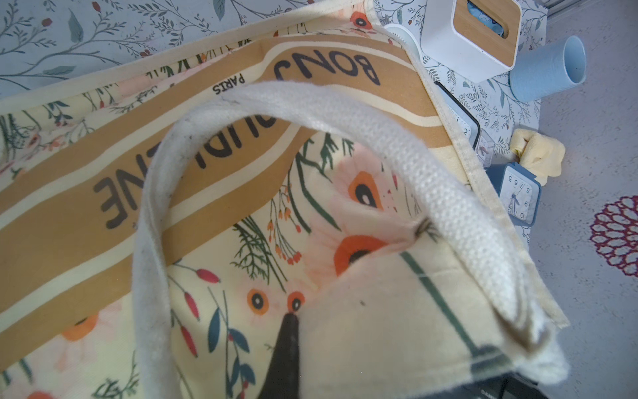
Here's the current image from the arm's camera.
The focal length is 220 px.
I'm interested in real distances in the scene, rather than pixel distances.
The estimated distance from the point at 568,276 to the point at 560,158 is 10.9 inches.
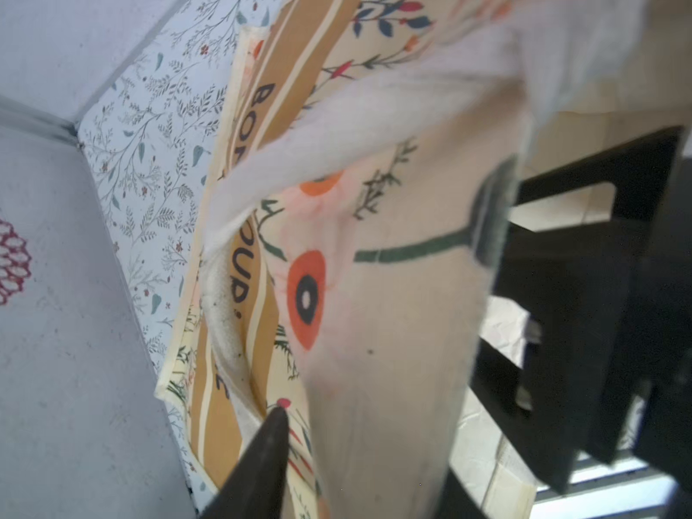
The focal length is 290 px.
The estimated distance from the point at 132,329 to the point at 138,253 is 5.6 inches.
